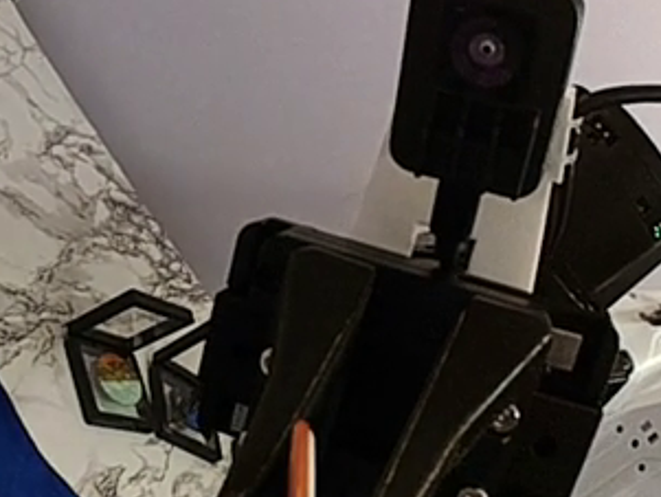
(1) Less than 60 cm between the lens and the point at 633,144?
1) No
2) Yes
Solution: 2
